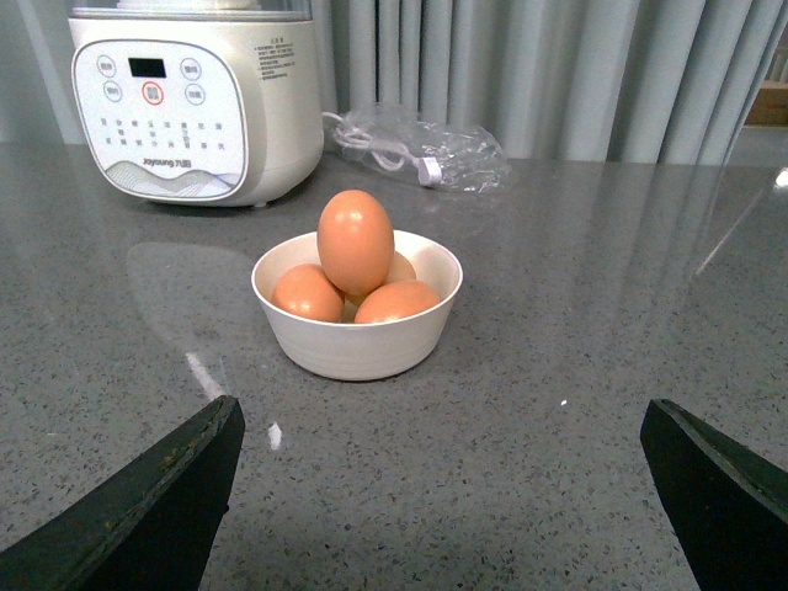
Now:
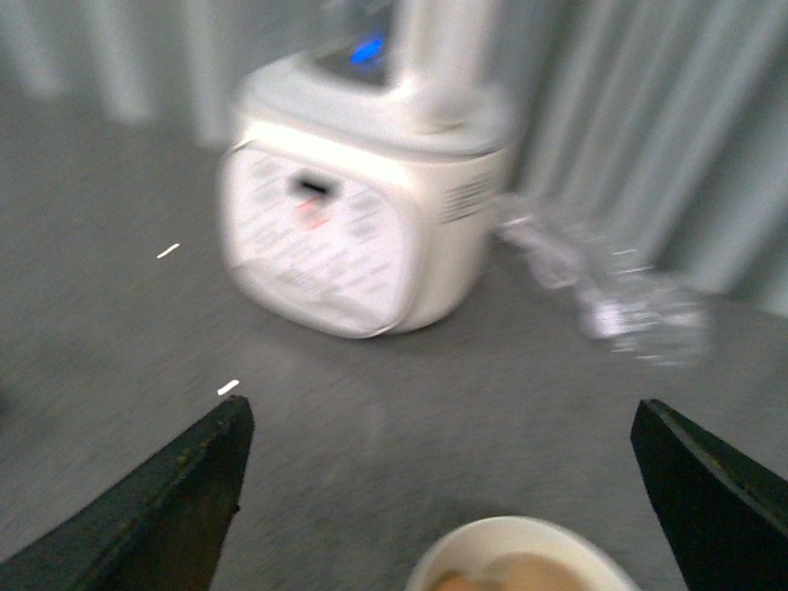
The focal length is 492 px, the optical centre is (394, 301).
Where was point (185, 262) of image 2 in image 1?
hidden
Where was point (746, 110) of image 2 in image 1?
out of view
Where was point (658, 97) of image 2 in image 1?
out of view
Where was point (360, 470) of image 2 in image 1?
hidden
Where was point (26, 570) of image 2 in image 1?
on the gripper
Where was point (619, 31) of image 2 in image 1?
out of view
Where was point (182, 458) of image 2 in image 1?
on the gripper
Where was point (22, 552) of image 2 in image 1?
on the gripper
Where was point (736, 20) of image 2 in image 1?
out of view
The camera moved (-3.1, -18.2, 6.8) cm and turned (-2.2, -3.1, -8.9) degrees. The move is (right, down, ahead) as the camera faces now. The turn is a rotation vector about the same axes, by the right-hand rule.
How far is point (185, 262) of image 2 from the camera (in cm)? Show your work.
Match in image 1: hidden, so can't triangulate
Depth by eye ≈ 51.4 cm
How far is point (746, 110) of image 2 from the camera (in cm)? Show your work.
Match in image 1: out of view, so can't triangulate
Depth by eye ≈ 46.9 cm
